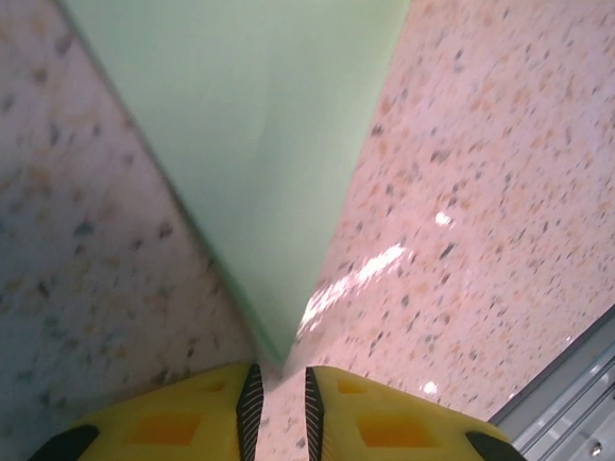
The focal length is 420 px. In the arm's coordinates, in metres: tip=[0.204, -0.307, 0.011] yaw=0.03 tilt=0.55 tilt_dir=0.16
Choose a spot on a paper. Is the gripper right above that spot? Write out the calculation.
Paper: at (254, 136)
Spot straight below the gripper: (273, 375)
Gap right in the image ≈ -0.003 m
Gap up in the image ≈ 0.054 m
Image right, in the arm's axes = (cos(yaw), sin(yaw)) = (cos(0.03), sin(0.03)) = (1.000, 0.030)
Image up, in the arm's axes = (-sin(yaw), cos(yaw)) = (-0.030, 1.000)
Move = gap right · image right + gap up · image up = -0.003 · (1.000, 0.030) + 0.054 · (-0.030, 1.000) = (-0.005, 0.054) m
Target = tip + move = (0.204, -0.307) + (-0.005, 0.054) = (0.199, -0.253) m
Length of the move = √((-0.005)² + 0.054²) = 0.054 m
Lined up (within 0.02 m)? 0.054 ≥ 0.02, so no
